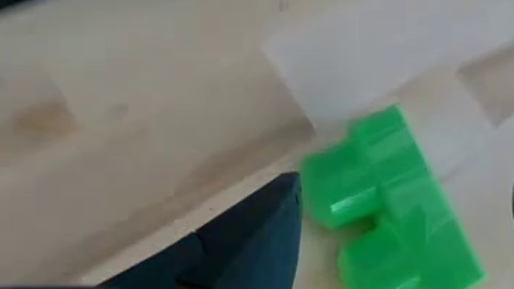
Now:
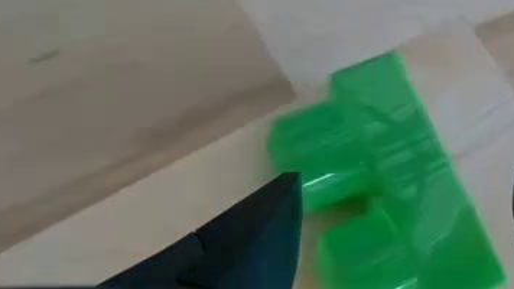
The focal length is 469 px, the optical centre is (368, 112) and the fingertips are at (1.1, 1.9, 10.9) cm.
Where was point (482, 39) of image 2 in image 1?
[462, 81]
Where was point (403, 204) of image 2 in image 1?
[403, 218]
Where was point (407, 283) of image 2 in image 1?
[408, 281]
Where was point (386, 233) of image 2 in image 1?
[391, 242]
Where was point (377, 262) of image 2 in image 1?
[385, 265]
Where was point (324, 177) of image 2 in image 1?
[343, 201]
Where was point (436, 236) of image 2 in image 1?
[429, 243]
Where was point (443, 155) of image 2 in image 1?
[433, 179]
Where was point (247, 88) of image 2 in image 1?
[275, 127]
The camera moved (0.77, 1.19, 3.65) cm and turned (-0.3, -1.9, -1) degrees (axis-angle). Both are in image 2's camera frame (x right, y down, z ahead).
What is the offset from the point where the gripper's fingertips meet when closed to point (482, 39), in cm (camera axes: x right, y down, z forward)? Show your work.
Match in image 1: (462, 81)
Lens distortion: small
Corrected for the turn = (462, 81) rotated by (0.3, 1.9, 1) degrees = (479, 80)
Shift in y = 80 - 39 = 41 px
Pixels from centre = 80 - 112 = -32 px
Depth = (focal length * move down - pixels from centre * move ahead) / shift = (469 * 1.19 - (-32) * 3.65) / 41 = (558.11 - (-116.8)) / 41 = 674.91 / 41 = 16.5 cm
Right of the camera = (x - centre x) * depth / focal length = (482 - 368) * 16.5 / 469 = 4.0 cm
Down from the camera = (y - centre y) * depth / focal length = (39 - 112) * 16.5 / 469 = -2.6 cm
From the fingertips = (right, down, depth) - fingertips = (4.0, -2.6, 16.5) - (1.1, 1.9, 10.9) = (2.9, -4.5, 5.6) cm
Between the fingers? no
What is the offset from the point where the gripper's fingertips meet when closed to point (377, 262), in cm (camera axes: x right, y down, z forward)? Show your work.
Match in image 1: (385, 265)
Lens distortion: small
Corrected for the turn = (385, 265) rotated by (0.3, 1.9, 1) degrees = (398, 263)
Shift in x = 398 - 377 = 21 px
Pixels from centre = 398 - 368 = 30 px
Depth = (focal length * move right - pixels from centre * move ahead) / shift = (469 * 0.77 - 30 * 3.65) / 21 = (361.13 - 109.5) / 21 = 251.63 / 21 = 12.0 cm
Right of the camera = (x - centre x) * depth / focal length = (377 - 368) * 12.0 / 469 = 0.2 cm
Down from the camera = (y - centre y) * depth / focal length = (262 - 112) * 12.0 / 469 = 3.8 cm
From the fingertips = (right, down, depth) - fingertips = (0.2, 3.8, 12.0) - (1.1, 1.9, 10.9) = (-0.9, 1.9, 1.1) cm
Between the fingers? no
